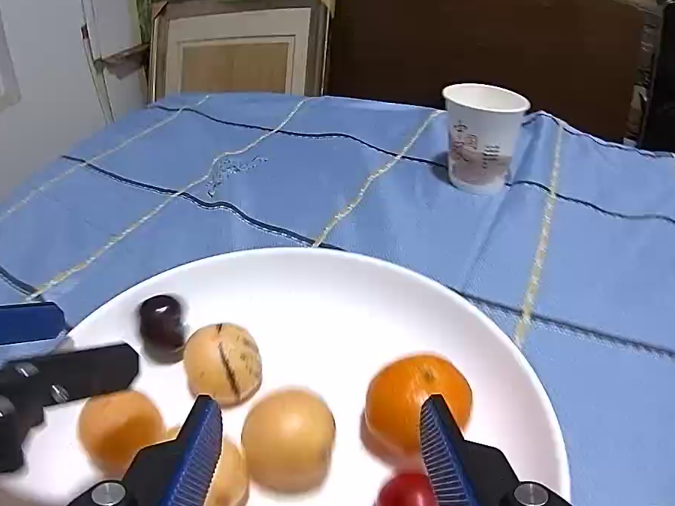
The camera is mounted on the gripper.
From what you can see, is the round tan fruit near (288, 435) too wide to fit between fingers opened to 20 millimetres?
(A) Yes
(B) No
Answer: (A) Yes
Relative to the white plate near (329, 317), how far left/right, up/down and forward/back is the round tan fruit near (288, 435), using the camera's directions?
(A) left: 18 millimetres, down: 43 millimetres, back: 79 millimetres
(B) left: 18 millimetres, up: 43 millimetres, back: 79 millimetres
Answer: (A) left: 18 millimetres, down: 43 millimetres, back: 79 millimetres
